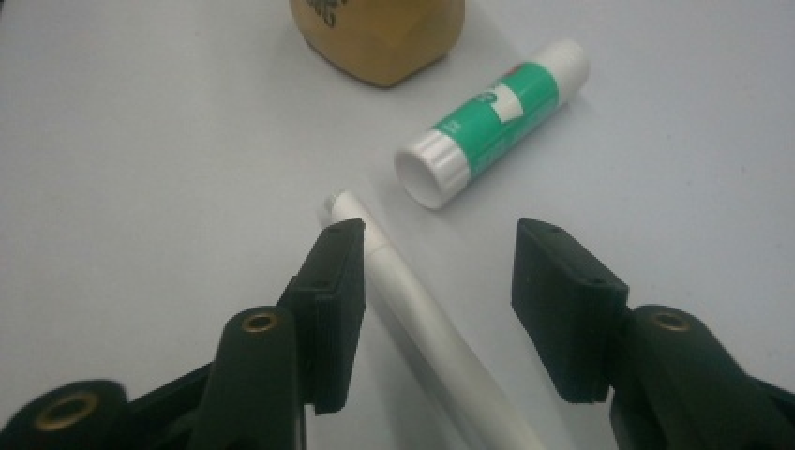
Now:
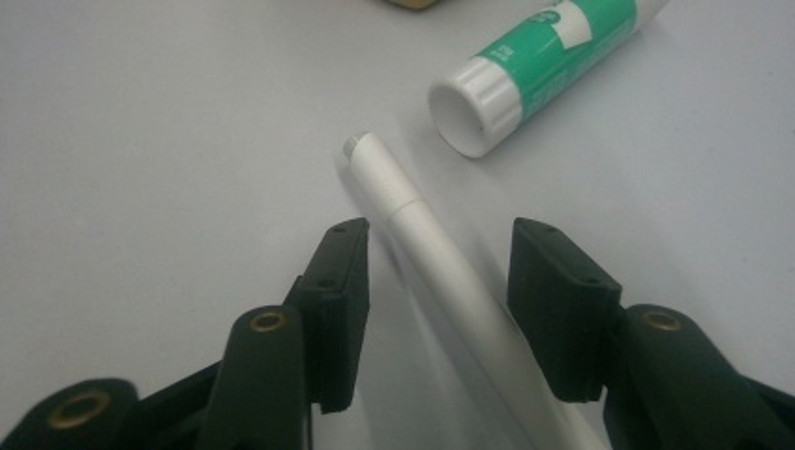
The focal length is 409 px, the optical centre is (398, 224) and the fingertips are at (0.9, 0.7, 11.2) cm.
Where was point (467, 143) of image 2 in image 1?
[428, 197]
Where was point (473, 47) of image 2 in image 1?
[431, 118]
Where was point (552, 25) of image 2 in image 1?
[490, 104]
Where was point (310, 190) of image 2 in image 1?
[296, 239]
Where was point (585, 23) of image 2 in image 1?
[517, 102]
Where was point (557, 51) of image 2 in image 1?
[496, 124]
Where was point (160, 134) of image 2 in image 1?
[163, 193]
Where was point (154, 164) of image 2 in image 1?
[159, 219]
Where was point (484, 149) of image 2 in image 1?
[441, 202]
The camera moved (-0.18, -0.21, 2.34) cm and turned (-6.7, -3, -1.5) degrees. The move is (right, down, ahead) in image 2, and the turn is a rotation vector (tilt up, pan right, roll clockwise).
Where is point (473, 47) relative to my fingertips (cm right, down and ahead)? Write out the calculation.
In image 1: (431, 118)
Lens distortion: small
Without the rotation = (431, 118) rotated by (6.7, 3, 1.5) degrees = (458, 66)
Shift in y = 66 - 47 = 19 px
Pixels from centre = 66 - 224 = -158 px
Depth = (focal length · move down - pixels from centre · move ahead) / shift = (409 · (-0.21) - (-158) · 2.34) / 19 = (-85.89 - (-369.72)) / 19 = 283.83 / 19 = 14.9 cm
Right of the camera = (x - centre x) · depth / focal length = (473 - 398) · 14.9 / 409 = 2.7 cm
Down from the camera = (y - centre y) · depth / focal length = (47 - 224) · 14.9 / 409 = -6.4 cm
From the fingertips = (right, down, depth) - fingertips = (2.7, -6.4, 14.9) - (0.9, 0.7, 11.2) = (1.8, -7.1, 3.7) cm
Between the fingers? no
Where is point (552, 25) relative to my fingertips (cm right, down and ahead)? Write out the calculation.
In image 1: (490, 104)
Lens distortion: small
Without the rotation = (490, 104) rotated by (6.7, 3, 1.5) degrees = (521, 51)
Shift in x = 521 - 552 = -31 px
Pixels from centre = 521 - 398 = 123 px
Depth = (focal length · move right - pixels from centre · move ahead) / shift = (409 · (-0.18) - 123 · 2.34) / (-31) = (-73.62 - 287.82) / (-31) = -361.44 / (-31) = 11.7 cm
Right of the camera = (x - centre x) · depth / focal length = (552 - 398) · 11.7 / 409 = 4.4 cm
Down from the camera = (y - centre y) · depth / focal length = (25 - 224) · 11.7 / 409 = -5.7 cm
From the fingertips = (right, down, depth) - fingertips = (4.4, -5.7, 11.7) - (0.9, 0.7, 11.2) = (3.5, -6.4, 0.5) cm
Between the fingers? no
